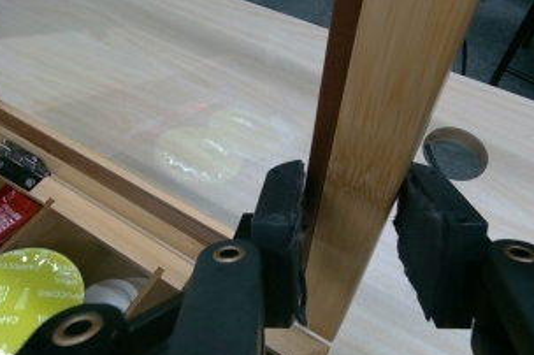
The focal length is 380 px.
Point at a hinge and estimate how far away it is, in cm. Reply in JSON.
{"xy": [16, 164], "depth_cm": 19.7}
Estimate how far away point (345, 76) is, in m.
0.064
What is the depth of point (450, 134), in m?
0.310
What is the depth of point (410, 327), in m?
0.226
